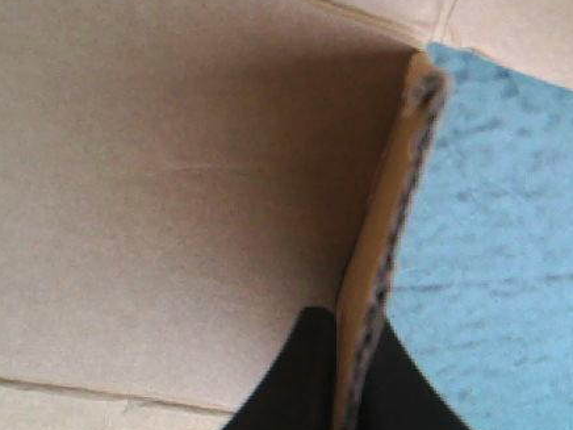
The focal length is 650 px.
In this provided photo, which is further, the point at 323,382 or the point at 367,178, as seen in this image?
the point at 367,178

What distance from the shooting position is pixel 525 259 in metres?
0.171

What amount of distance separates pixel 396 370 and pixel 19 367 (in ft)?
0.328

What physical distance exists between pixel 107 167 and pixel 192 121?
0.068ft

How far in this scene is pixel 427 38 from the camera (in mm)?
141

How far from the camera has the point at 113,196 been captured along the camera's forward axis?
144 mm

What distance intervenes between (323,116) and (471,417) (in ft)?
0.340

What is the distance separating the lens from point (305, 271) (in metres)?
0.159

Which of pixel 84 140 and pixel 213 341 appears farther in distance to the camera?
pixel 213 341

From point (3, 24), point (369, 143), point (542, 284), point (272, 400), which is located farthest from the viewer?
point (542, 284)

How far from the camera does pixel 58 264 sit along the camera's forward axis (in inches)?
5.85

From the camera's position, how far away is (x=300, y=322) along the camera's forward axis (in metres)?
0.111

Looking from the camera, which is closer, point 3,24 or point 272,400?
point 272,400

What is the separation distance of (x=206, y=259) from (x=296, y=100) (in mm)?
43

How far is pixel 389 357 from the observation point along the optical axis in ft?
0.321

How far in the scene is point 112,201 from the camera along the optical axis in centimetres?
14.5

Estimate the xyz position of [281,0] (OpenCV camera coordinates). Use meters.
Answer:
(-0.001, -0.044, 0.133)

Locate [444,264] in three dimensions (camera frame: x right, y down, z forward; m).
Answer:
(0.041, 0.013, 0.168)

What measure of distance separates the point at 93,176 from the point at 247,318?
0.166ft

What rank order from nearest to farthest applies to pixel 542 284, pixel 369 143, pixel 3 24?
pixel 3 24 < pixel 369 143 < pixel 542 284

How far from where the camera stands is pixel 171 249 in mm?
151

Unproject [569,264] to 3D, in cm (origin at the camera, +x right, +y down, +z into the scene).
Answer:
(7.8, 1.4, 17.5)
